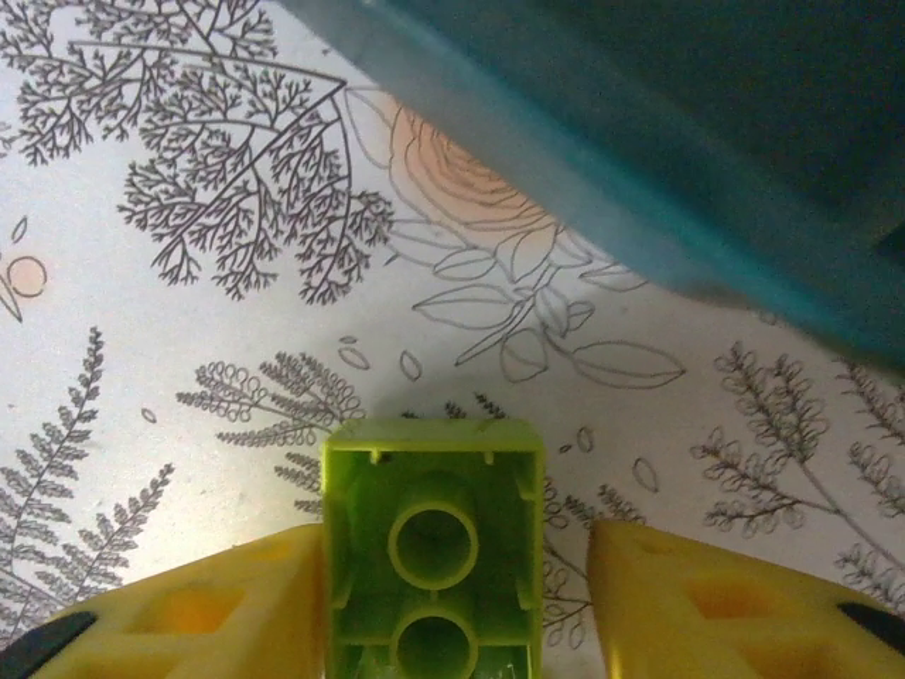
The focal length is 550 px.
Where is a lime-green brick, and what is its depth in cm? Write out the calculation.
Pixel: (434, 501)
Edges: (325, 548), (540, 548)
Span in pixels = 540 − 325 = 215 px
Actual span ≈ 3.2 cm
Depth = focal length × actual span ÷ span in pixels = 550 × 3.2 ÷ 215 = 8.2 cm
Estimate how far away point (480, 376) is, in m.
0.100
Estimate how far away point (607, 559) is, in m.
0.083
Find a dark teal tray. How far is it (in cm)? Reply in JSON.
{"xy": [604, 102], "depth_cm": 3.3}
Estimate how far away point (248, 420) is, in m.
0.101
